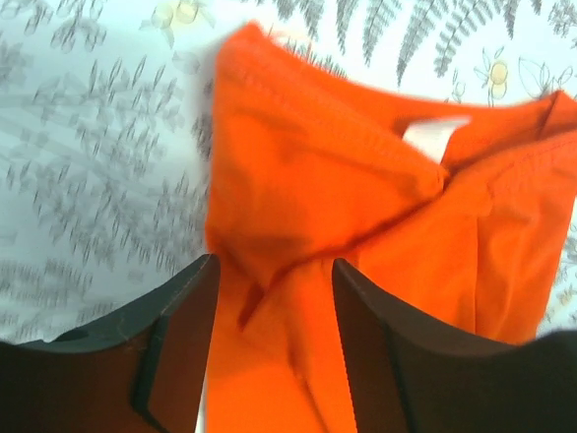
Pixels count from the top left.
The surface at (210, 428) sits 17.3 centimetres from the camera.
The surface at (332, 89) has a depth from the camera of 15.9 centimetres.
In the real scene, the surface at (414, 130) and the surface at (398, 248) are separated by 5.2 centimetres, point to point.
